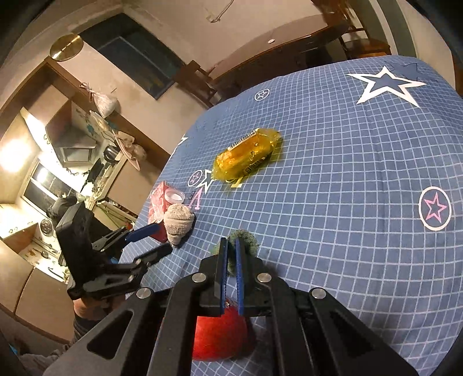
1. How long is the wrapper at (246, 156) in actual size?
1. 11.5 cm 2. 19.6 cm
1.
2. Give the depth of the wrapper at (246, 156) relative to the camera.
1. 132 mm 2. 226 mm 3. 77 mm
2.
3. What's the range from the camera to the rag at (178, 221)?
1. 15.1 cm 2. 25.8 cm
2.
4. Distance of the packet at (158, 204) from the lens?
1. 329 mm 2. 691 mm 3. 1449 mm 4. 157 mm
1.
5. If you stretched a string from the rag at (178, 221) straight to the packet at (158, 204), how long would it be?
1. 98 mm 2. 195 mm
1.
